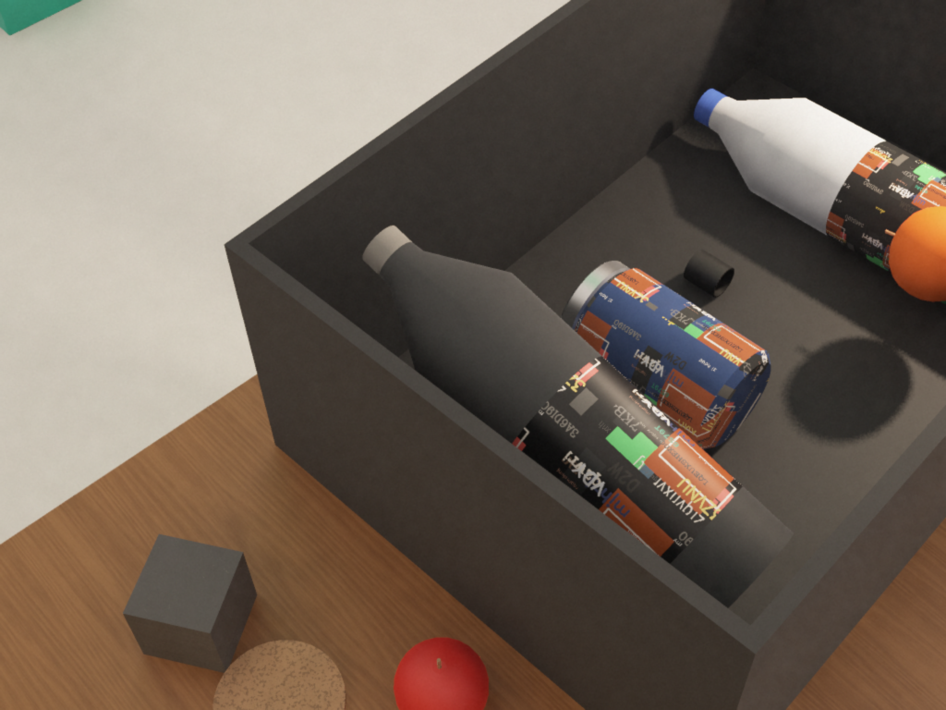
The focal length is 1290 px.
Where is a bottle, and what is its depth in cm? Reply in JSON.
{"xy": [824, 169], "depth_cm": 102.6}
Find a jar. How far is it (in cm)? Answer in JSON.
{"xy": [670, 350], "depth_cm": 91.2}
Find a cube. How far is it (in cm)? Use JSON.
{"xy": [191, 603], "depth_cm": 82.4}
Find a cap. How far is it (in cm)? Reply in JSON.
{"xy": [709, 273], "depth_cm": 102.9}
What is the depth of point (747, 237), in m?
1.086
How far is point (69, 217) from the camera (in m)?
2.343
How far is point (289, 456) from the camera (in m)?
0.962
